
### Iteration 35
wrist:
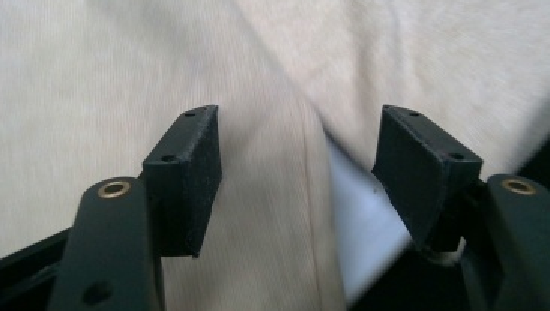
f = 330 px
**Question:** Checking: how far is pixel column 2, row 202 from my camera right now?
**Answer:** 123 millimeters.

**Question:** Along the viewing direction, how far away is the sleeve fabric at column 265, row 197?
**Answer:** 119 millimeters.


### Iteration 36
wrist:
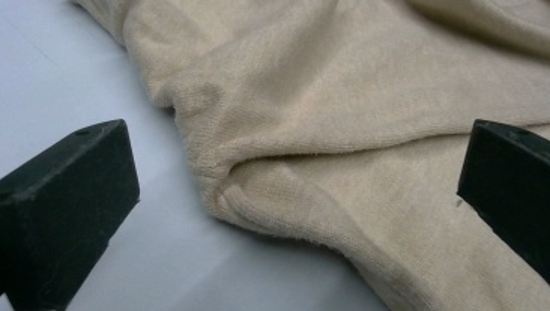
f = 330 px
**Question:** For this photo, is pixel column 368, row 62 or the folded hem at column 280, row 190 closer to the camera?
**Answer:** The folded hem at column 280, row 190.

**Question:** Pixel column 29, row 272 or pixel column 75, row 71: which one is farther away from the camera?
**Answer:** Pixel column 75, row 71.

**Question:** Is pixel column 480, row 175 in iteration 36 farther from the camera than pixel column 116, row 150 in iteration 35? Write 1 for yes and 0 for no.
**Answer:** 0

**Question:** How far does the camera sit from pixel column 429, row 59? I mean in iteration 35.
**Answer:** 142 millimeters.

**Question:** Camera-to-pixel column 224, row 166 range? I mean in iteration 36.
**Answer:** 131 millimeters.

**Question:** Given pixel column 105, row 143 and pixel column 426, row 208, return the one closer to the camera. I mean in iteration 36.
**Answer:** Pixel column 105, row 143.

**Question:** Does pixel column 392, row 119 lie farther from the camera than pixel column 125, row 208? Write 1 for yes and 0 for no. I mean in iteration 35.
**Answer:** 1

